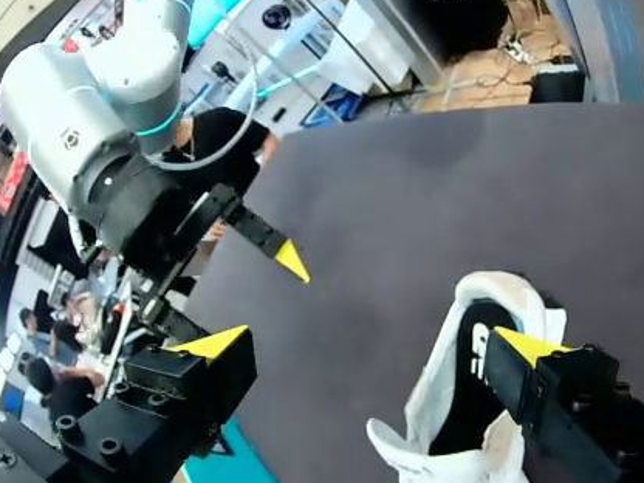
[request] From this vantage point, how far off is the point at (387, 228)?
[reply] 18.4 inches or so.
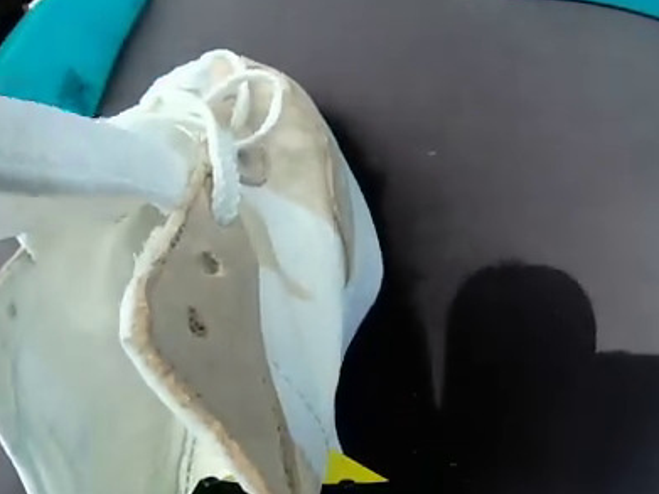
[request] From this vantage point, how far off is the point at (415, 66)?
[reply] 7.8 inches or so.
